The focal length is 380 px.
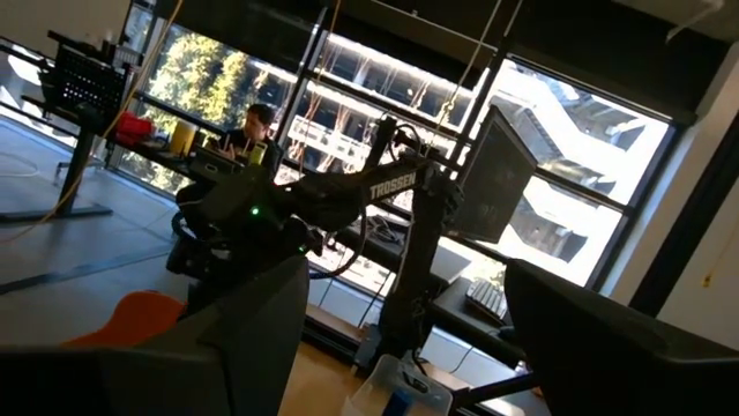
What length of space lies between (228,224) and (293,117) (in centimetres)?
342.7

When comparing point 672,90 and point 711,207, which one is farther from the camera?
point 672,90

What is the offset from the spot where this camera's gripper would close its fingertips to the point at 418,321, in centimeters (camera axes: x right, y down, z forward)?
(7.9, 19.5, 61.7)

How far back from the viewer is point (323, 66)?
361.1cm

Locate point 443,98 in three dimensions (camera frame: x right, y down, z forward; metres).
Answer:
(0.664, -1.053, 3.483)

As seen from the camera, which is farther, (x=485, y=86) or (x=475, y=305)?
(x=485, y=86)

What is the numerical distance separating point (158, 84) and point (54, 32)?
1729mm

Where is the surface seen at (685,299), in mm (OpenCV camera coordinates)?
(2538, 716, 2999)

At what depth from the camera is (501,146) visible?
110.4cm

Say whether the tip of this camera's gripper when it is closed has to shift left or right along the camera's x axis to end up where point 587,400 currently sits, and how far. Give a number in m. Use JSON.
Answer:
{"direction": "right", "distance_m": 0.031}

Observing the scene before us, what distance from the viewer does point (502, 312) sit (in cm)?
133.6

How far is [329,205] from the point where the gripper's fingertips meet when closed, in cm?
37.9

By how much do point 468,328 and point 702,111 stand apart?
10.970 ft

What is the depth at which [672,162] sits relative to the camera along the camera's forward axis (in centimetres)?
319.1

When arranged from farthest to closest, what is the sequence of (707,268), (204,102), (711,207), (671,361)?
(204,102) → (707,268) → (711,207) → (671,361)

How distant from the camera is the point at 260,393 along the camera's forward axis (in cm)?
7.4

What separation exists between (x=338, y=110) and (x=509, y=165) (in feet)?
8.62

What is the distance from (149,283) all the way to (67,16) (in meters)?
2.55

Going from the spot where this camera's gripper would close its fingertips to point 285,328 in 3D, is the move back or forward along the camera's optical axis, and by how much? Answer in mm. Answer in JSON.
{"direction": "back", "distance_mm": 23}

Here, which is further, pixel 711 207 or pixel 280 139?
pixel 280 139

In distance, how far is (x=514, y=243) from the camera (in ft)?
11.85

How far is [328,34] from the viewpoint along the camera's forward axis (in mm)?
3556

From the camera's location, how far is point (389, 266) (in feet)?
4.25

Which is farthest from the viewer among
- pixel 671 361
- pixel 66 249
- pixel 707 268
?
pixel 707 268

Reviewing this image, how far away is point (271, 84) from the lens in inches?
142.90

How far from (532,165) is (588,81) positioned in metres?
2.49

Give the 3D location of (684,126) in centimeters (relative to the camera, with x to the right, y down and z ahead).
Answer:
(268.2, -73.3, 318.0)
